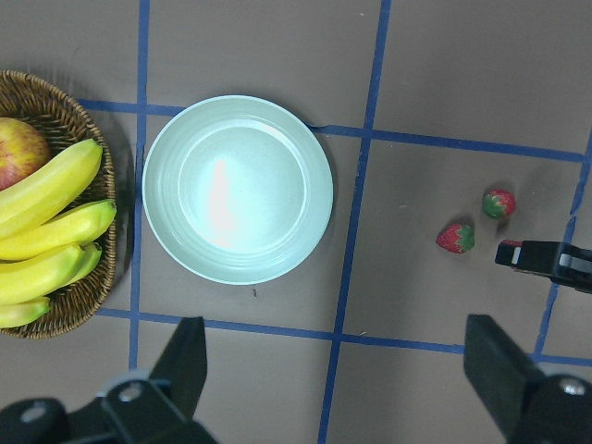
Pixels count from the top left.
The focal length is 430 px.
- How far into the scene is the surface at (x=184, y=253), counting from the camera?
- ~465 mm
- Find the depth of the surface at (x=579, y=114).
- ~452 mm
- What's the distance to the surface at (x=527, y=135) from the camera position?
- ~457 mm
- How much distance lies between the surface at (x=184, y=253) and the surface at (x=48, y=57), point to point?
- ~245 mm
